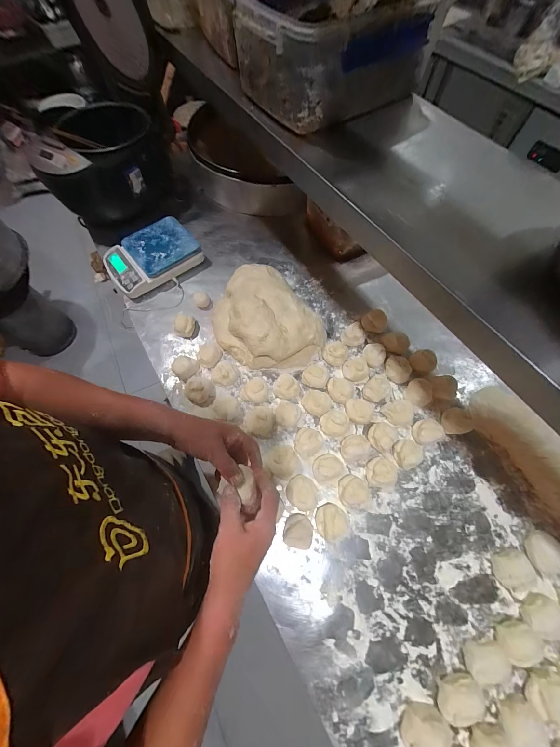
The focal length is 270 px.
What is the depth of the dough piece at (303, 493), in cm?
48.7
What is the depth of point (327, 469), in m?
0.483
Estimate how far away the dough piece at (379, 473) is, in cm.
50.0
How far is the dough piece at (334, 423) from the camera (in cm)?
53.7
